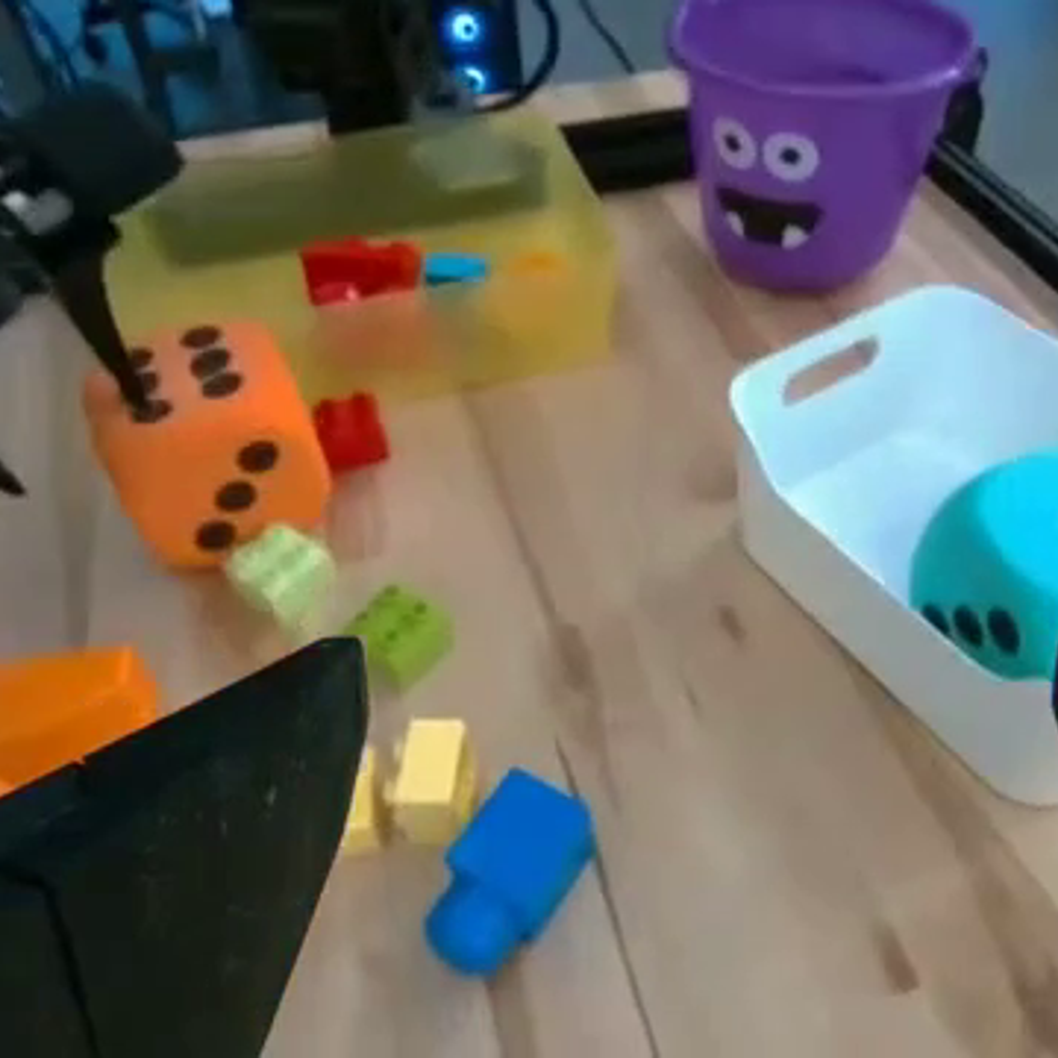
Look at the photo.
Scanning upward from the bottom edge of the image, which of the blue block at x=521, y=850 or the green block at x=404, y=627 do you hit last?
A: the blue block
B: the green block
B

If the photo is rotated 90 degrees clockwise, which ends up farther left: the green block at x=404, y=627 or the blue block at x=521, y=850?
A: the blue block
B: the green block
A

